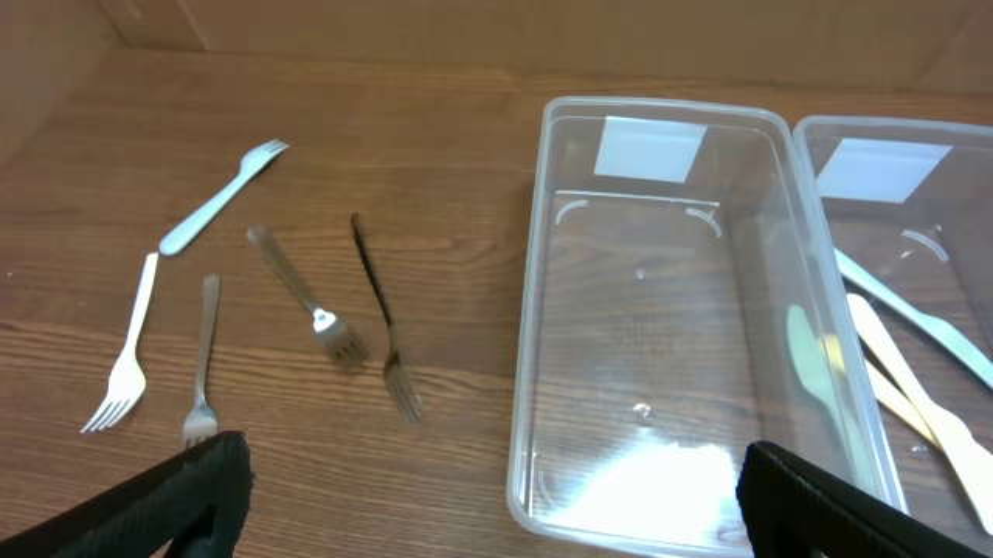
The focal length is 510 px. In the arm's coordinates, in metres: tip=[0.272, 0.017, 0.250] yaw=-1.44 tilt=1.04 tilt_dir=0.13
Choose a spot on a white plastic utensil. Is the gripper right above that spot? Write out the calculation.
White plastic utensil: pixel (967, 454)
Going straight down, the gripper lands: below the picture
Gap right in the picture ≈ 0.314 m
Gap up in the picture ≈ 0.062 m
Picture right, in the arm's axes = (cos(yaw), sin(yaw)) = (cos(-1.44), sin(-1.44)) = (0.130, -0.991)
Picture up, in the arm's axes = (-sin(yaw), cos(yaw)) = (0.991, 0.130)
Move = gap right * picture right + gap up * picture up = 0.314 * (0.130, -0.991) + 0.062 * (0.991, 0.130) = (0.102, -0.303) m
Goal = tip + move = (0.272, 0.017) + (0.102, -0.303) = (0.374, -0.286) m
Distance to move = sqrt(0.102^2 + (-0.303)^2) = 0.320 m
Lined up (within 0.02 m)? 0.320 >= 0.02, so no
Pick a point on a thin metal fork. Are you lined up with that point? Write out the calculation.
Thin metal fork: pixel (343, 346)
Going straight down, the gripper lands: below the picture
Gap right in the picture ≈ -0.120 m
Gap up in the picture ≈ 0.147 m
Picture right, in the arm's axes = (cos(yaw), sin(yaw)) = (cos(-1.44), sin(-1.44)) = (0.130, -0.991)
Picture up, in the arm's axes = (-sin(yaw), cos(yaw)) = (0.991, 0.130)
Move = gap right * picture right + gap up * picture up = -0.120 * (0.130, -0.991) + 0.147 * (0.991, 0.130) = (0.130, 0.138) m
Goal = tip + move = (0.272, 0.017) + (0.130, 0.138) = (0.402, 0.155) m
Distance to move = sqrt(0.130^2 + 0.138^2) = 0.190 m
Lined up (within 0.02 m)? 0.190 >= 0.02, so no
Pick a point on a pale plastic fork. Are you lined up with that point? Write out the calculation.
Pale plastic fork: pixel (126, 385)
Going straight down, the gripper lands: below the picture
Gap right in the picture ≈ -0.278 m
Gap up in the picture ≈ 0.114 m
Picture right, in the arm's axes = (cos(yaw), sin(yaw)) = (cos(-1.44), sin(-1.44)) = (0.130, -0.991)
Picture up, in the arm's axes = (-sin(yaw), cos(yaw)) = (0.991, 0.130)
Move = gap right * picture right + gap up * picture up = -0.278 * (0.130, -0.991) + 0.114 * (0.991, 0.130) = (0.077, 0.290) m
Goal = tip + move = (0.272, 0.017) + (0.077, 0.290) = (0.349, 0.307) m
Distance to move = sqrt(0.077^2 + 0.290^2) = 0.300 m
Lined up (within 0.02 m)? 0.300 >= 0.02, so no
